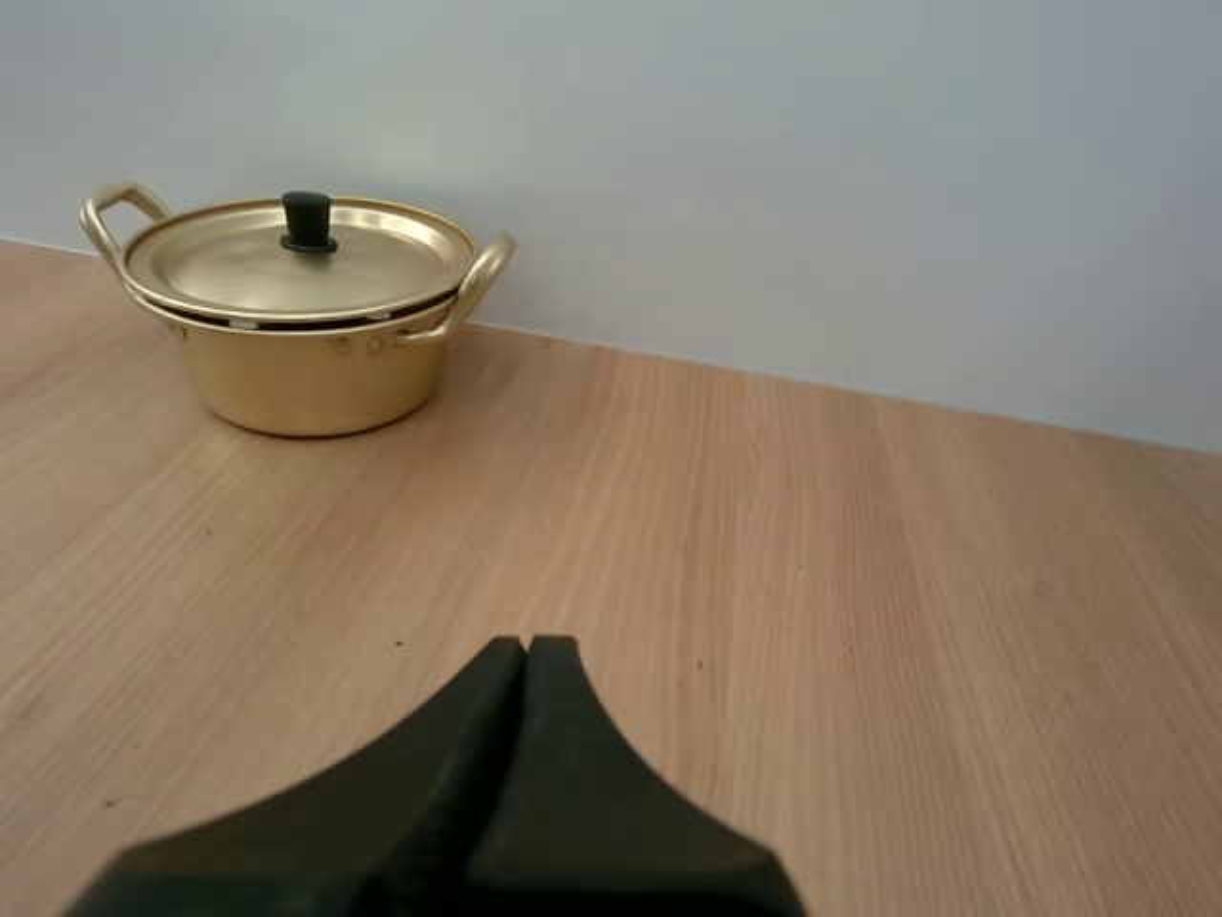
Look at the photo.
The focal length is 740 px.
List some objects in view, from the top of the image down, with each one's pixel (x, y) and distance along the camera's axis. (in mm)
1. gold pot lid: [296, 256]; 360 mm
2. gold metal pot: [298, 314]; 314 mm

